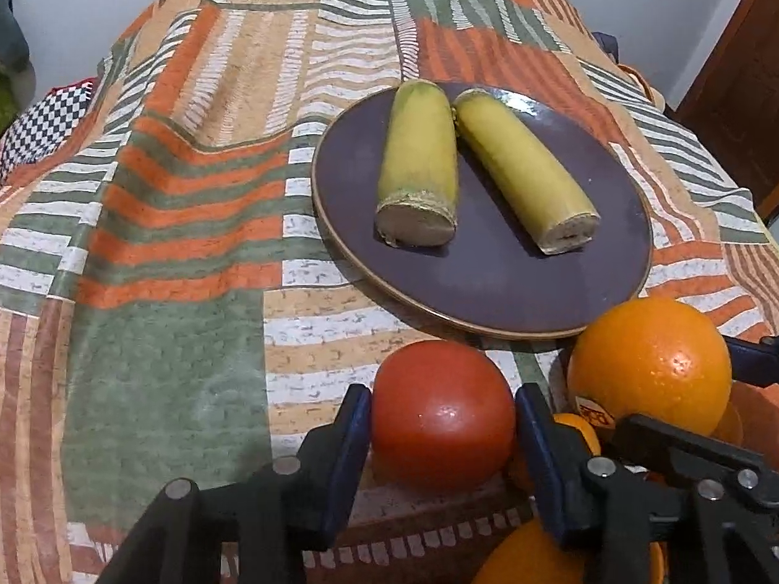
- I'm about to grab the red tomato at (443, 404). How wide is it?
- 4.2 cm
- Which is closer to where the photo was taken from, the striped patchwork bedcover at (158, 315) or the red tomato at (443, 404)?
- The red tomato
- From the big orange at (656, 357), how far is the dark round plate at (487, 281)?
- 8.6 cm
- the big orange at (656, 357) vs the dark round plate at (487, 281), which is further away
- The dark round plate
